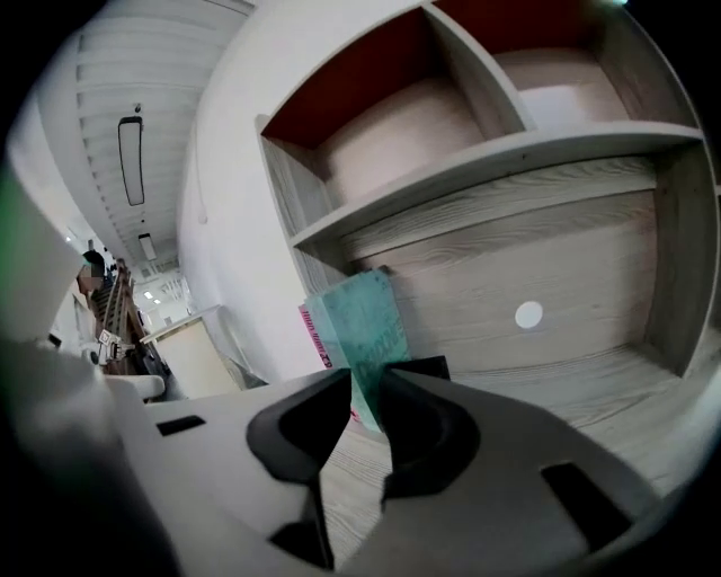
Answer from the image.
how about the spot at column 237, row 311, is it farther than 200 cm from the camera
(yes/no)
No

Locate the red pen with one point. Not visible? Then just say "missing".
missing

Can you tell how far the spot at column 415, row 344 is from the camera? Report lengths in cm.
34.0 cm

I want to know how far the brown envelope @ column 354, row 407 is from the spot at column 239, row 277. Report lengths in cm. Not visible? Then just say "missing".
missing

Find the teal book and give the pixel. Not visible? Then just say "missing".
column 366, row 322

